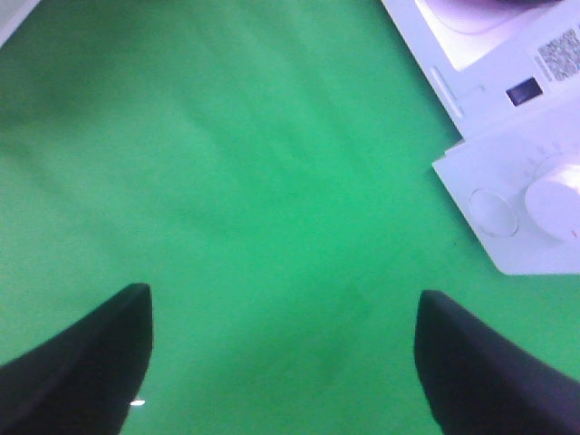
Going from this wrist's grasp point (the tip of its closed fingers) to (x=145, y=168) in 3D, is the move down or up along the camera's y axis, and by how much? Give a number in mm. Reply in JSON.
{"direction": "up", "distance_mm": 52}

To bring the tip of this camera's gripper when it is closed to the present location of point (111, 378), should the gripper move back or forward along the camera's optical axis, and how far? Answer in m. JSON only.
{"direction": "back", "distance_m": 0.028}

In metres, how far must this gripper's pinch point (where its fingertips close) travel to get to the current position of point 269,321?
0.173

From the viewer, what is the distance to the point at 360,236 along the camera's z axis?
0.313 metres

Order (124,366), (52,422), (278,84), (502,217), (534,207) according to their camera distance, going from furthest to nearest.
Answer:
(278,84)
(502,217)
(534,207)
(124,366)
(52,422)

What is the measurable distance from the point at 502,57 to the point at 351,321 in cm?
18.8

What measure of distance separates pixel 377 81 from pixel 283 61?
2.85 inches

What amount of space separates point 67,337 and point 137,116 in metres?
0.222

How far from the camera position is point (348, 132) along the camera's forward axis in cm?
32.3

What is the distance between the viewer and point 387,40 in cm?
34.4

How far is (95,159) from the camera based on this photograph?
275 millimetres

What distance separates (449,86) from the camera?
31.4 centimetres

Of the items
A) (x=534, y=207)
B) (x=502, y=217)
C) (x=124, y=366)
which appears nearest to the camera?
(x=124, y=366)

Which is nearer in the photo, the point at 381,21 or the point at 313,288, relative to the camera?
the point at 313,288

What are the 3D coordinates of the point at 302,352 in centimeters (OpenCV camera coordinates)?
(0.7, 9.6, 28.9)

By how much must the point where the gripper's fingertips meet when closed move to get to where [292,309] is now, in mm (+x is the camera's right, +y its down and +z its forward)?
(1, 38, 171)

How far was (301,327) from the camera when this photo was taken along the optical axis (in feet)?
0.956

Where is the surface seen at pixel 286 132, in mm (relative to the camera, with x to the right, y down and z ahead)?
(-3, -47, 311)

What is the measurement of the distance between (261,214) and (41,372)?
0.225 meters

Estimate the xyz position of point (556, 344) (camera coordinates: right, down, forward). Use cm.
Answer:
(19.7, 10.6, 33.9)

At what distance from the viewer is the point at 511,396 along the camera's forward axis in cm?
8.0

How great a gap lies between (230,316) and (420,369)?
179 millimetres

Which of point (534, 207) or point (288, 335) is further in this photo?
point (288, 335)

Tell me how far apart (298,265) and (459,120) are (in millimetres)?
152

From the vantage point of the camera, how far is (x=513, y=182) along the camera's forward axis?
0.249 metres

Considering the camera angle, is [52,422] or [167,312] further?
[167,312]

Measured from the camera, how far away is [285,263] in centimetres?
29.6
